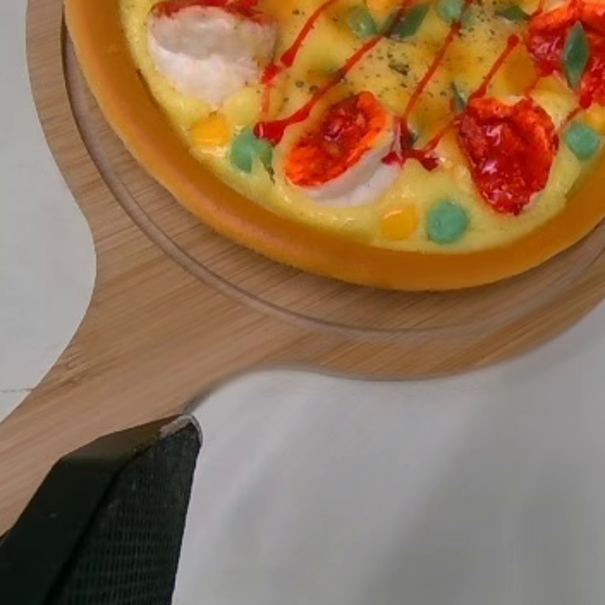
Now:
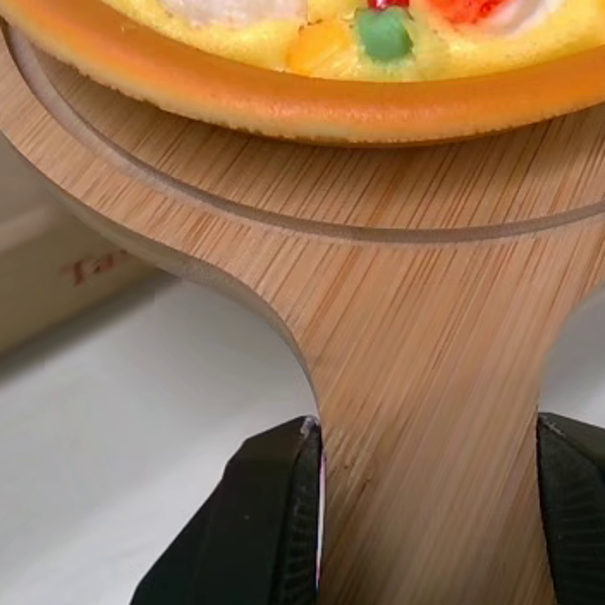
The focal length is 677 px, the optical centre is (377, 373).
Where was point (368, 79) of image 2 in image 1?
moved
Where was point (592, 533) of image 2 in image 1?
on the gripper
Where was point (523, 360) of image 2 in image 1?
moved
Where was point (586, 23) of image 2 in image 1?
moved
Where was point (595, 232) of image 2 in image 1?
moved
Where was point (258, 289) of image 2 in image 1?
moved
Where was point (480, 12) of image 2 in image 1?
moved
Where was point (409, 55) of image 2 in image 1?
moved
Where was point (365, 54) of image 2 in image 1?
moved
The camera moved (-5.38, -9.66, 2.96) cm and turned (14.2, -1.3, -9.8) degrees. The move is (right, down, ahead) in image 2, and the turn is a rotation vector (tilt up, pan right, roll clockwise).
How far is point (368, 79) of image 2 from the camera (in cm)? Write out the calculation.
Same point in image 1: it moved, so can't triangulate
Estimated depth: about 10.2 cm
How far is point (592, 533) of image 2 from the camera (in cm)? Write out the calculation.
Same point in image 1: it moves with the camera, so can't triangulate
Estimated depth: about 7.5 cm
